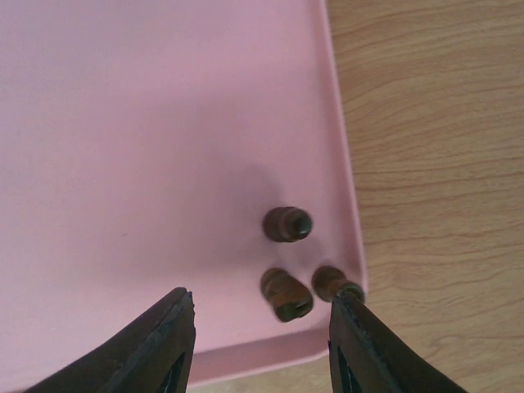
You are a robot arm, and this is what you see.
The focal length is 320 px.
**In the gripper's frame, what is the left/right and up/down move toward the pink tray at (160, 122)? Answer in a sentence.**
You'd move 5.1 cm left and 3.7 cm up.

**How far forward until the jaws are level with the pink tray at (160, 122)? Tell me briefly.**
About 8.0 cm along the axis.

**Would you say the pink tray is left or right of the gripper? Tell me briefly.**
The pink tray? left.

